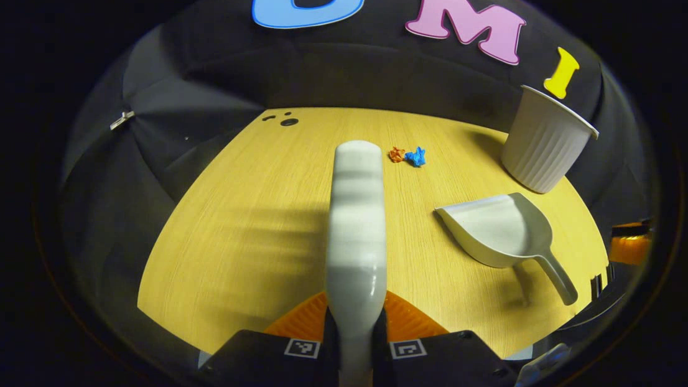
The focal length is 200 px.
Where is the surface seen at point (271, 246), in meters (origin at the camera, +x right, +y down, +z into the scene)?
(-0.098, 0.079, 0.246)

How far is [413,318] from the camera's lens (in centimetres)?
8.3

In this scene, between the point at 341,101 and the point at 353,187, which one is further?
the point at 341,101

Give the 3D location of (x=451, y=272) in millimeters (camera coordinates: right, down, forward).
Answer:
(141, 117, 215)

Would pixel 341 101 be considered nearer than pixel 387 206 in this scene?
No

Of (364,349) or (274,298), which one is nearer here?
(364,349)

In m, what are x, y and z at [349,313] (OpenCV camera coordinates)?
(0.002, 0.071, 0.086)

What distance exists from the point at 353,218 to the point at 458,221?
0.237 m

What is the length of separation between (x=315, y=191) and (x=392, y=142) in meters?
0.236

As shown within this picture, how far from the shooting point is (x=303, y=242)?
0.252 meters

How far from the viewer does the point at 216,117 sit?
1.786 ft

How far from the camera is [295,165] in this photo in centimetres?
37.1

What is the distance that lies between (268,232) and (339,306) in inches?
7.98

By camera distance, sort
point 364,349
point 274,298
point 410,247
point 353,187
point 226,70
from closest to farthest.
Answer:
point 364,349 < point 353,187 < point 274,298 < point 410,247 < point 226,70

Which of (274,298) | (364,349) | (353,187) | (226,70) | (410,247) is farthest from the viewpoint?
(226,70)

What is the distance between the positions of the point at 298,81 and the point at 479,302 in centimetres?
70.2

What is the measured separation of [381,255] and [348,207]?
0.119ft

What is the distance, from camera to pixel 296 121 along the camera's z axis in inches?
20.43

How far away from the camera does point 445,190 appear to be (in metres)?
0.329

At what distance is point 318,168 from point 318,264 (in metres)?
0.201

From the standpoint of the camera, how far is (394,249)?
0.809 ft

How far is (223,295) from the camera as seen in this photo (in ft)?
0.614

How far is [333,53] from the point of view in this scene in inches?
16.10
